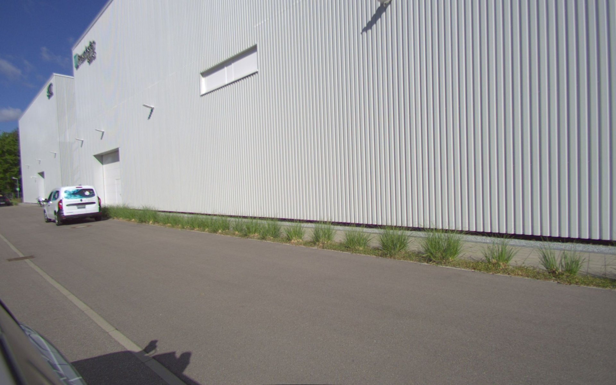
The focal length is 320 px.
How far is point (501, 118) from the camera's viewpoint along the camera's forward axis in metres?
6.74

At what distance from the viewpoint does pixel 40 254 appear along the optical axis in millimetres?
8869

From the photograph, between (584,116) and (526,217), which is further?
(526,217)

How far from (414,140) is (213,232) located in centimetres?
638

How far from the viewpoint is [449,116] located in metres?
7.46

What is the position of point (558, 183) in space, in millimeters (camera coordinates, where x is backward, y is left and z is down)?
(-6194, -4931, -140)

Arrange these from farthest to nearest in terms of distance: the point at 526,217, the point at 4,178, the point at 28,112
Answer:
the point at 4,178 > the point at 28,112 > the point at 526,217

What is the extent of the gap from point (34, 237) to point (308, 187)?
10.9 m

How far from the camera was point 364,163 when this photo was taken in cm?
909

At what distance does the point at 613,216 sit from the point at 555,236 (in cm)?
92

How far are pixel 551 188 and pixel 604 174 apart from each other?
0.79m

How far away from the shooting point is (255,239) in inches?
346

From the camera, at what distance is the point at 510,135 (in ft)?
22.0

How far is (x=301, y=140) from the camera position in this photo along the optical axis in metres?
10.7

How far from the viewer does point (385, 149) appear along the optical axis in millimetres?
8661

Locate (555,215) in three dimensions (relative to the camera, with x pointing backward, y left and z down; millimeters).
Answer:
(-6252, -4925, 458)

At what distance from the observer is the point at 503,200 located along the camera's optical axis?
6.78 meters

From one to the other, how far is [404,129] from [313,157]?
3.16 metres

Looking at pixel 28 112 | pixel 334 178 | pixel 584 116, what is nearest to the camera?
pixel 584 116

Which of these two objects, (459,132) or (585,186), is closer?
(585,186)

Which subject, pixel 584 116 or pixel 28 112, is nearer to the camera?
pixel 584 116

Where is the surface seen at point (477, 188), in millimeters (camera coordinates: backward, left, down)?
(-7175, -3899, -55)

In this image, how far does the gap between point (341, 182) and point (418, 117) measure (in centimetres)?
285
